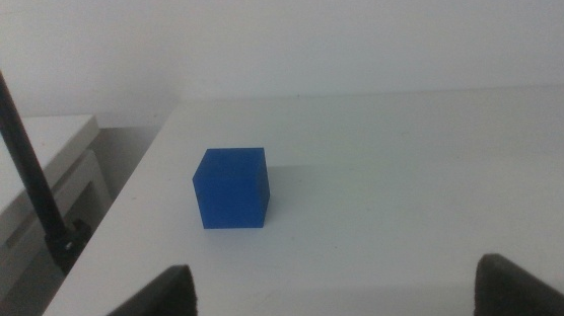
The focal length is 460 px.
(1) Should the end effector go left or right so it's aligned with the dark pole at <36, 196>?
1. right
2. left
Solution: 2.
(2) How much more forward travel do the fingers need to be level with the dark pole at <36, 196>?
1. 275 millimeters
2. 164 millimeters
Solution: 1.
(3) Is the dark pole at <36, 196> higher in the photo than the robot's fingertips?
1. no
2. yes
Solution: 2.
